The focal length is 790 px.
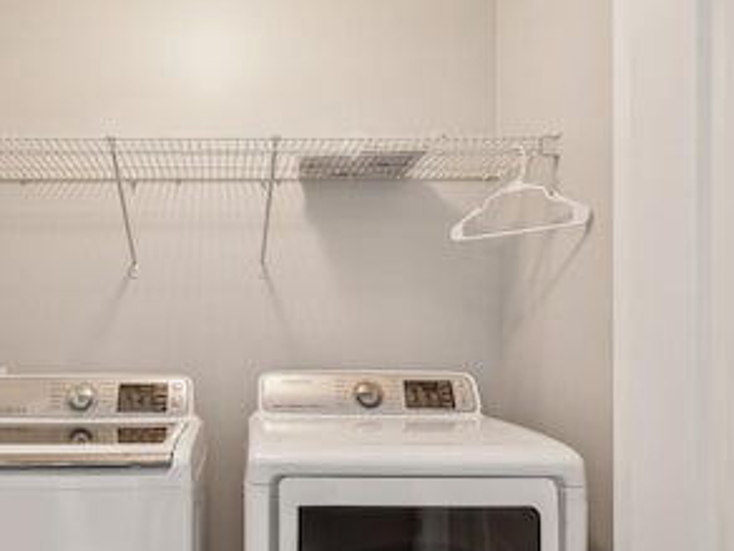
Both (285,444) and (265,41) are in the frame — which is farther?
(265,41)

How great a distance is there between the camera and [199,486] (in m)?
1.78

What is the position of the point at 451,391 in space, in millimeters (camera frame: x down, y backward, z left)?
(339, -2293, -234)

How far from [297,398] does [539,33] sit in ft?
3.95

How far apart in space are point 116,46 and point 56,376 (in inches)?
42.1

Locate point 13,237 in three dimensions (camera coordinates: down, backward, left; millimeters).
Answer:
(-120, -2372, 1111)

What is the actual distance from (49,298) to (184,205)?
20.4 inches

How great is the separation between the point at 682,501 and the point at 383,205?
1.60 metres

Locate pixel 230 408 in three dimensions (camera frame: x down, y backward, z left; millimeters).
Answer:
(420, -2406, 435)

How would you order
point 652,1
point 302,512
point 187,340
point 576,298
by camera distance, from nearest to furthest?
point 652,1
point 302,512
point 576,298
point 187,340

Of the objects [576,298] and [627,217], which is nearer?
[627,217]

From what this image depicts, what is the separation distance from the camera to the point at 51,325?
2.36 meters

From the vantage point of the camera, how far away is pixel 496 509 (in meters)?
1.55

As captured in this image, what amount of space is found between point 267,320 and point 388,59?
91cm

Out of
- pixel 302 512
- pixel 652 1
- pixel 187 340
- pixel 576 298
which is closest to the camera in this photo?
pixel 652 1

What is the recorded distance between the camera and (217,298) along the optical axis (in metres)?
2.45

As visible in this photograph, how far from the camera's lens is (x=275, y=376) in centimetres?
224

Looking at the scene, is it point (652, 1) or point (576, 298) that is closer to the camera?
point (652, 1)

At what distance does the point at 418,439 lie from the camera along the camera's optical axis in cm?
172

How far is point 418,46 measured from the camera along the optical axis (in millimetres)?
2647

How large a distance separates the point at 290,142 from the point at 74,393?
994mm

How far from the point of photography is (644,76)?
4.10 feet

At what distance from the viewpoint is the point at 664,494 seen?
1138mm
